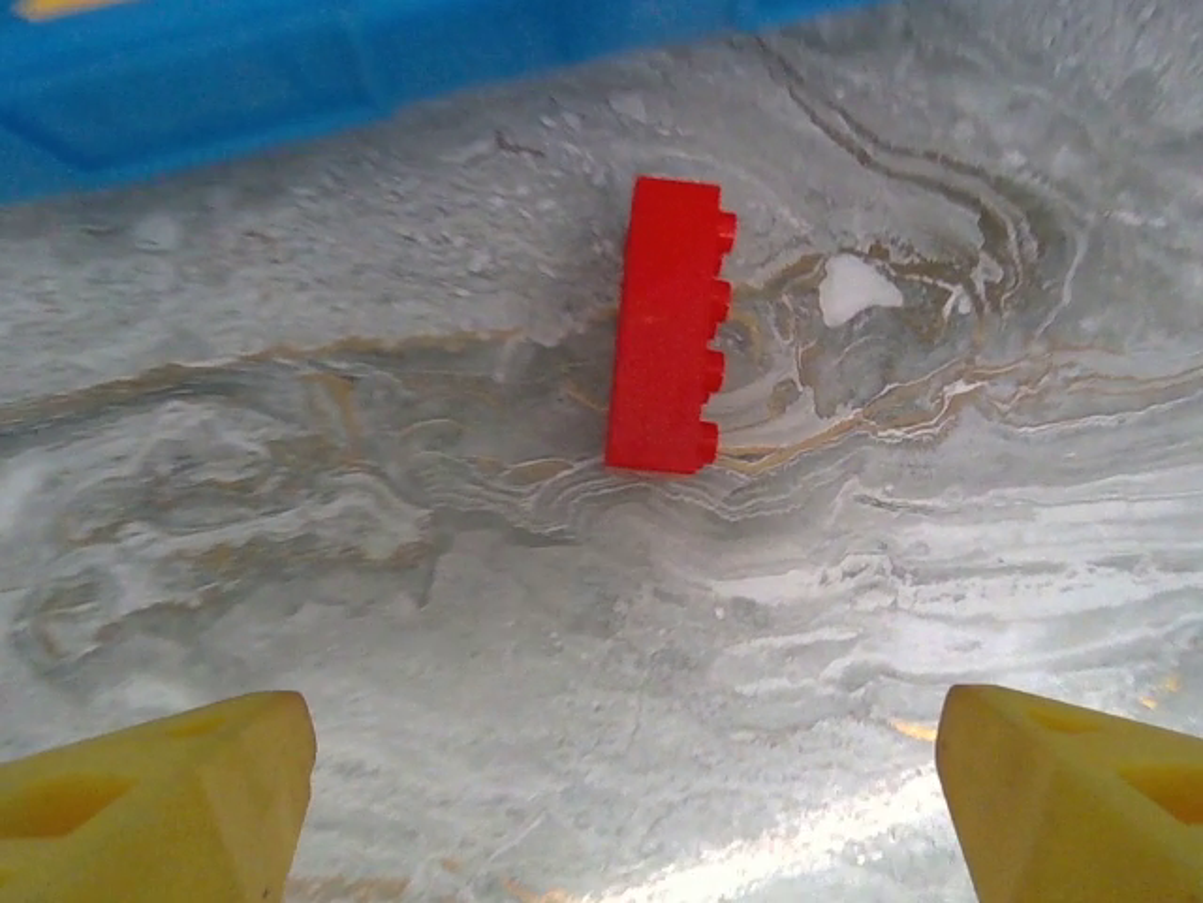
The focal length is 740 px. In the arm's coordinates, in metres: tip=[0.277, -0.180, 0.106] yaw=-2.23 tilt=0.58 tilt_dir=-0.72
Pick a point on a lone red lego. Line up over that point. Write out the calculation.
Lone red lego: pixel (668, 324)
Spot straight below the gripper: (607, 644)
Error right in the image: about 0.012 m
Error up in the image: about 0.070 m
Image right, in the arm's axes = (cos(yaw), sin(yaw)) = (cos(-2.23), sin(-2.23)) = (-0.612, -0.790)
Image up, in the arm's axes = (-sin(yaw), cos(yaw)) = (0.790, -0.612)
Move = error right * image right + error up * image up = 0.012 * (-0.612, -0.790) + 0.070 * (0.790, -0.612) = (0.048, -0.052) m
Target = tip + move = (0.277, -0.180) + (0.048, -0.052) = (0.325, -0.232) m
Length of the move = sqrt(0.048^2 + (-0.052)^2) = 0.071 m
Lined up to begin with (within 0.02 m)? 0.071 >= 0.02, so no
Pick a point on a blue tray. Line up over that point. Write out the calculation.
Blue tray: pixel (282, 76)
Spot straight below the gripper: (607, 644)
Error right in the image: about -0.064 m
Error up in the image: about 0.115 m
Image right, in the arm's axes = (cos(yaw), sin(yaw)) = (cos(-2.23), sin(-2.23)) = (-0.612, -0.790)
Image up, in the arm's axes = (-sin(yaw), cos(yaw)) = (0.790, -0.612)
Move = error right * image right + error up * image up = -0.064 * (-0.612, -0.790) + 0.115 * (0.790, -0.612) = (0.130, -0.020) m
Target = tip + move = (0.277, -0.180) + (0.130, -0.020) = (0.407, -0.200) m
Length of the move = sqrt(0.130^2 + (-0.020)^2) = 0.132 m
Lined up to begin with (within 0.02 m)? 0.132 >= 0.02, so no
